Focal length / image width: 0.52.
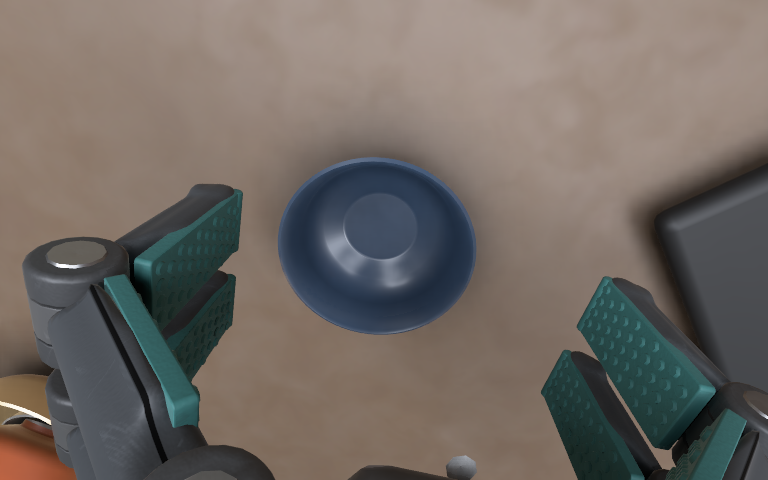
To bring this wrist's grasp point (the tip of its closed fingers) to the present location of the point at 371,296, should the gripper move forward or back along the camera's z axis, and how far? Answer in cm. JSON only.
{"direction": "forward", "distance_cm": 10.9}

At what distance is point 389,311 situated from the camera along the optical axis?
0.235 metres

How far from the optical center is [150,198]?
0.246 meters

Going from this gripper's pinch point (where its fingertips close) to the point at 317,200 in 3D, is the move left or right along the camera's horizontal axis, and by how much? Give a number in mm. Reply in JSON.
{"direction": "left", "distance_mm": 43}

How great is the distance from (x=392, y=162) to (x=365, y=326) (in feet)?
0.312

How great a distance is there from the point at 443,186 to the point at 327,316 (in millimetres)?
96

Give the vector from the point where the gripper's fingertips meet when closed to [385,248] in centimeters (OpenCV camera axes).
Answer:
(-0.7, -1.5, 10.9)

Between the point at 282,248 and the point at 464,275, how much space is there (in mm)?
94

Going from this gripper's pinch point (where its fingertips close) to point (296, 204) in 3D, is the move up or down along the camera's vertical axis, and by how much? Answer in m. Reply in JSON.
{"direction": "up", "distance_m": 0.037}

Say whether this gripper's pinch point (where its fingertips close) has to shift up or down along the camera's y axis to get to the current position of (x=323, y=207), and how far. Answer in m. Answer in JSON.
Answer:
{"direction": "up", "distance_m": 0.038}

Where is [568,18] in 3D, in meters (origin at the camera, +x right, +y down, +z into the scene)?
(0.087, -0.104, 0.192)

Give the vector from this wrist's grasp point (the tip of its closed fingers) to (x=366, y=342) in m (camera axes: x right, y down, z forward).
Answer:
(-0.020, 0.051, 0.149)

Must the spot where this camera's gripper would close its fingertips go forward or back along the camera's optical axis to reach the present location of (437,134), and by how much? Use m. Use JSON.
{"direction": "forward", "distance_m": 0.085}

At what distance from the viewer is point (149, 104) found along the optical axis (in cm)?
22.2

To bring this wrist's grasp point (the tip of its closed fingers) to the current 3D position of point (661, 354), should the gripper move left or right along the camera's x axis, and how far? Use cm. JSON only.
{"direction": "right", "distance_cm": 5.9}

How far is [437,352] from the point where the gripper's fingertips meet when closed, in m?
0.163

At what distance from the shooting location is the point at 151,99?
221 millimetres

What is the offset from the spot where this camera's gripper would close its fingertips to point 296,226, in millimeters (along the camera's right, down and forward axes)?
(-53, -27, 79)

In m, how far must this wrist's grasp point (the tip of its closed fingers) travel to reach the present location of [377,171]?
0.099

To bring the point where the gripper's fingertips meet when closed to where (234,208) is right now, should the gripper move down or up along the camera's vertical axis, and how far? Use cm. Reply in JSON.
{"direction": "up", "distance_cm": 2.9}
